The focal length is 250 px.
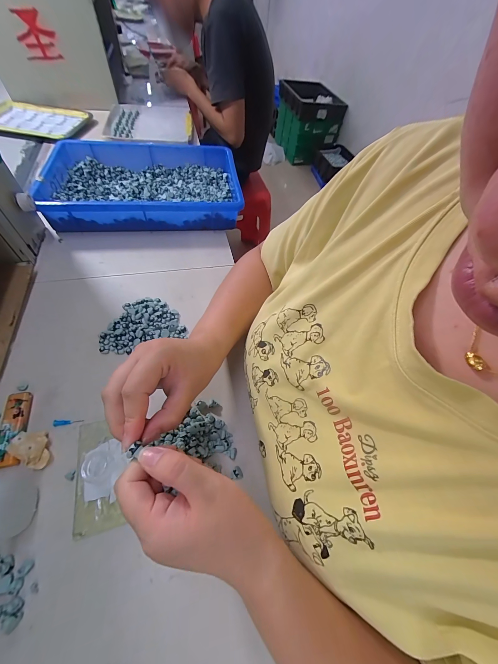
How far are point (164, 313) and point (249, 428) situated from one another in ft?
0.691

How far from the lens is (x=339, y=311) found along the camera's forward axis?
8.00 inches

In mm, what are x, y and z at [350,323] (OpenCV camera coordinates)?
(79, -6, 194)

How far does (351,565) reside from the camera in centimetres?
16.5

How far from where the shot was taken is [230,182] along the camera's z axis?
0.582 m

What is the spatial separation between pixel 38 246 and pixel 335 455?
0.558 m

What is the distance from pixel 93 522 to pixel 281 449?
7.76 inches

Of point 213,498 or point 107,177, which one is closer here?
point 213,498

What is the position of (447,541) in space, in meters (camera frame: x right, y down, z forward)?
(0.104, 0.110, 0.132)

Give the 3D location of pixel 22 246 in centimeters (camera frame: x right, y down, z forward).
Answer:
(-36.1, -13.6, 39.9)

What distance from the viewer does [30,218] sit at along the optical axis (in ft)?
1.516

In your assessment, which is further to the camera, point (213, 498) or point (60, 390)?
point (60, 390)

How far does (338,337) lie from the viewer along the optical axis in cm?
19.9

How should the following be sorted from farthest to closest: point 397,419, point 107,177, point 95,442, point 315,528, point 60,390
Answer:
1. point 107,177
2. point 60,390
3. point 95,442
4. point 315,528
5. point 397,419

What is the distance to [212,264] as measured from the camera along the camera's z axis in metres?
0.461

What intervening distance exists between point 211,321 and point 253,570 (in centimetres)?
21.4

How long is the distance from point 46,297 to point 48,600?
0.362m

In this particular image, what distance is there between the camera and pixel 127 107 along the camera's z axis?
0.806 metres

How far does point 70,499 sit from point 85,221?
0.444 metres

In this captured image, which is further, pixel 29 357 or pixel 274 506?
pixel 29 357

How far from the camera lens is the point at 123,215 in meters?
0.461

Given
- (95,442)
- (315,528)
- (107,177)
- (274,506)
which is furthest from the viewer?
(107,177)

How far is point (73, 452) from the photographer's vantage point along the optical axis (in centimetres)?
27.7
